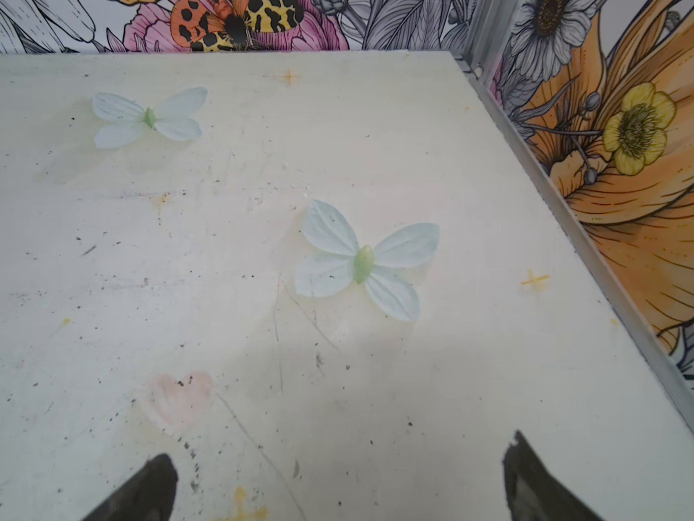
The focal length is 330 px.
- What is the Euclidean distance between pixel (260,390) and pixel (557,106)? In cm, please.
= 38.4
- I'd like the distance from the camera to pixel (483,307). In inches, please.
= 8.7
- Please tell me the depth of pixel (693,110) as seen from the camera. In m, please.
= 0.243
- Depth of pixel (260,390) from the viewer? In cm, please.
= 18.1
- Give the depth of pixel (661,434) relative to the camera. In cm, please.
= 18.4
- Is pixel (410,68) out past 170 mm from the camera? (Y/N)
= Y
